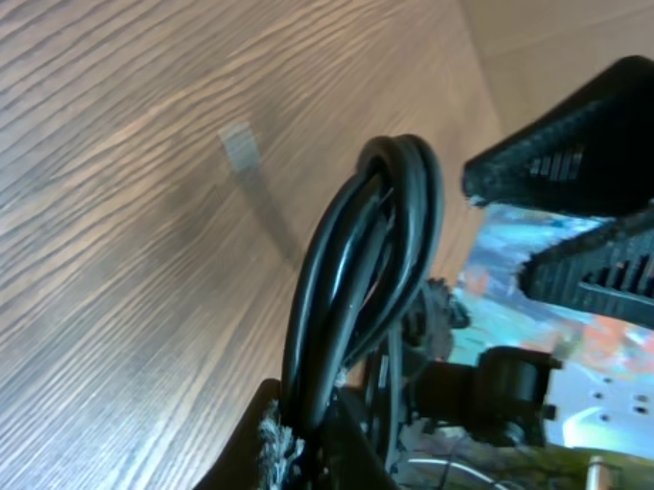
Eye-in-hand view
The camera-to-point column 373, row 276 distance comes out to 9.4 centimeters.
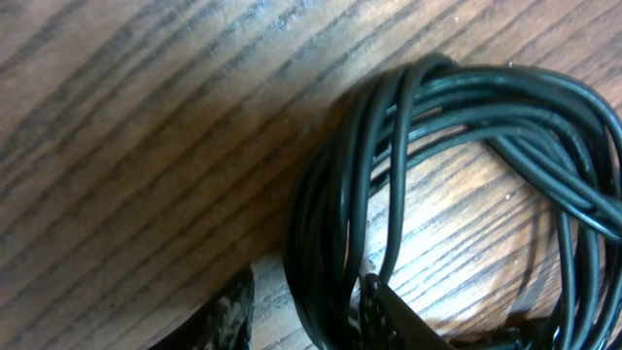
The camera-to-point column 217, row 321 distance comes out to 6.3 centimeters.
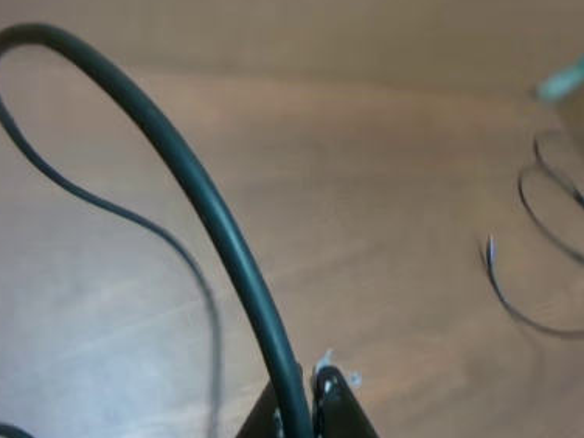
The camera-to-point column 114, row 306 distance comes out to 45.1 centimeters.
